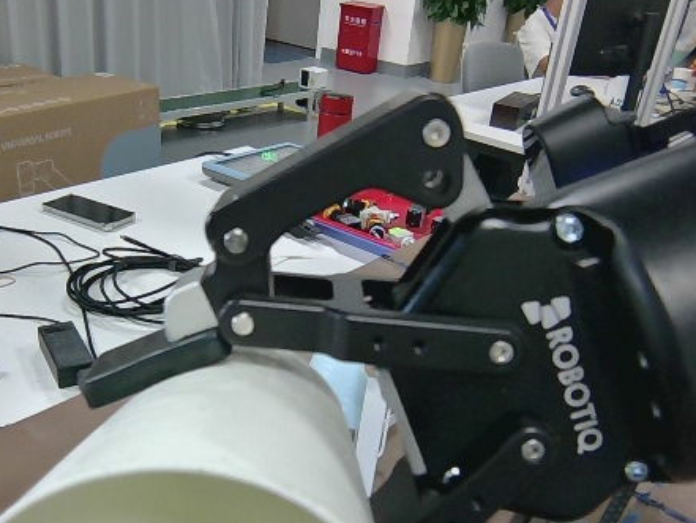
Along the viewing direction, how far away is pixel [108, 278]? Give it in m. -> 1.099
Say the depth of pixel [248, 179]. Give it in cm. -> 16.5
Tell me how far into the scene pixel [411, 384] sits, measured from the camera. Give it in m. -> 0.170
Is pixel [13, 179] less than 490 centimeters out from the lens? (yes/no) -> Yes.
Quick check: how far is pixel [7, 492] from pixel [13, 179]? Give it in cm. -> 249.2
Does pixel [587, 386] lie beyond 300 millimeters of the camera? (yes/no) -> No.
